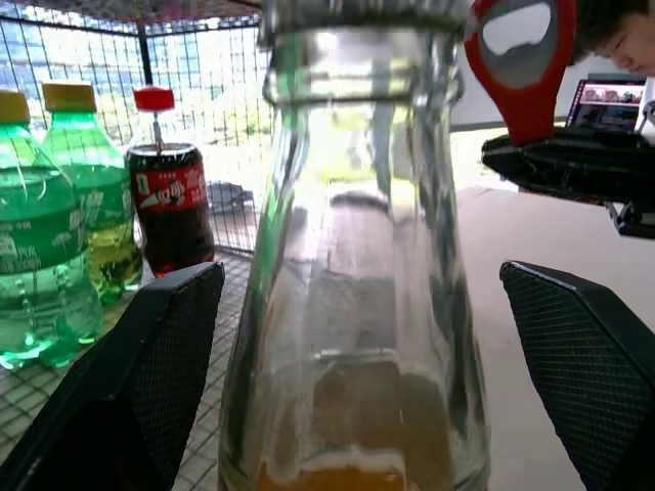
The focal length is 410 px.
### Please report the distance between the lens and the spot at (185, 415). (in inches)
2.9 in

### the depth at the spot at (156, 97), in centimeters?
30.1 cm

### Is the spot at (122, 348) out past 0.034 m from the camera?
yes

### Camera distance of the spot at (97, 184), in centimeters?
27.3 cm

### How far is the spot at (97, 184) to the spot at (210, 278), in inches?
9.1 in

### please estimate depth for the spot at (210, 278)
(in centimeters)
9.0 cm

